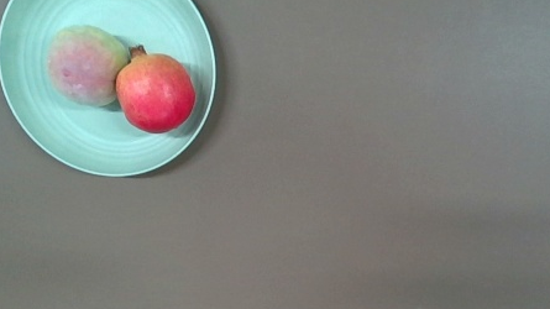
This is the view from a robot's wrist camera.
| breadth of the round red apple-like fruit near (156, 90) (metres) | 0.077 |
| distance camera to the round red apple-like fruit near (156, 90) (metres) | 0.458 |
